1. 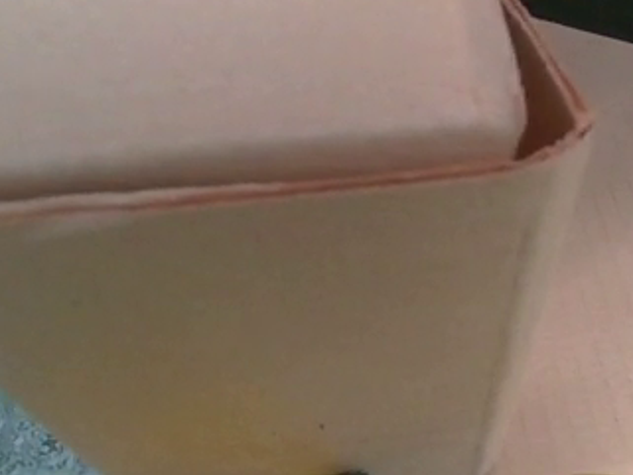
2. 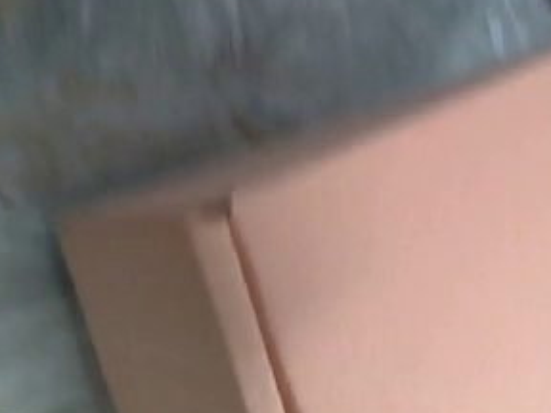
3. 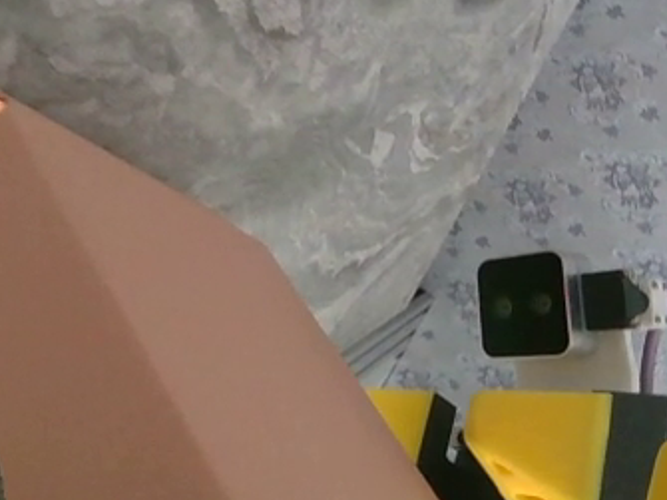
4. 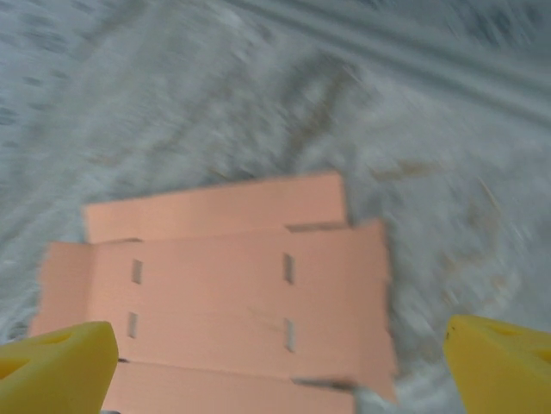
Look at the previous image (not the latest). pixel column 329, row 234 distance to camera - 43 cm
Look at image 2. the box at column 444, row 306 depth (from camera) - 13 cm
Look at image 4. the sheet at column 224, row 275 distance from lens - 26 cm
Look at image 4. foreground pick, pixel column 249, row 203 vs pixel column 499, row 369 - Pixel column 499, row 369
